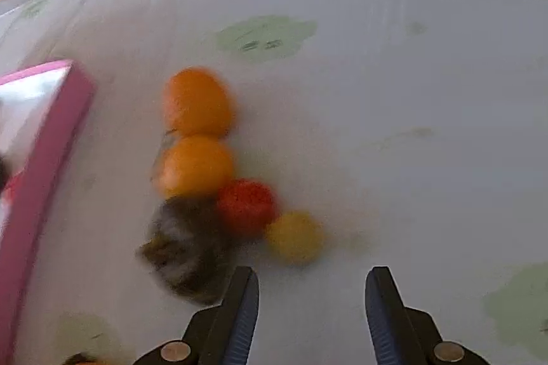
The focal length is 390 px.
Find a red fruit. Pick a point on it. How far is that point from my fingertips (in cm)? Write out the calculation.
Where the fingertips would meet: at (315, 279), depth ≈ 12.9 cm
Red fruit: at (247, 207), depth ≈ 17.0 cm
Ahead = object depth − fingertip depth = 17.0 − 12.9 = 4.1 cm
Right of the fingertips ≈ -3.0 cm
Down from the fingertips ≈ -2.1 cm
Distance = √(ahead² + right² + down²) = √(4.1² + (-3.0)² + (-2.1)²) = 5.5 cm
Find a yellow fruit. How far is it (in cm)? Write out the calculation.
Pixel: (294, 237)
Edges: (275, 219), (317, 258)
Apparent size = √((317 − 275)² + (258 − 219)²) = 57 px
Actual size ≈ 2.4 cm
Depth = focal length × actual size ÷ apparent size = 390 × 2.4 ÷ 57 = 16.4 cm
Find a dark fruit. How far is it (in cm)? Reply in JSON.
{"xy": [187, 248], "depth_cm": 15.3}
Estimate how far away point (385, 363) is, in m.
0.09
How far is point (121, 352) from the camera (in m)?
0.17
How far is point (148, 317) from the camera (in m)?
0.18
